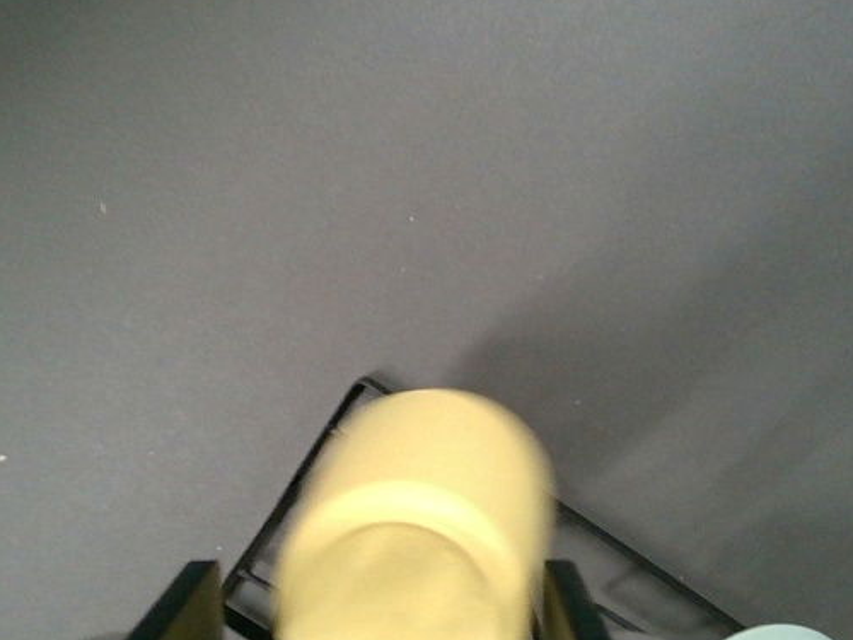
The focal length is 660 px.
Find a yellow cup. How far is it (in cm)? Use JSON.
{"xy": [411, 553], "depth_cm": 14.4}
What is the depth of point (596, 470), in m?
0.29
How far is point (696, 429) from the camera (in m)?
0.29
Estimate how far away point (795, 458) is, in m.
0.29
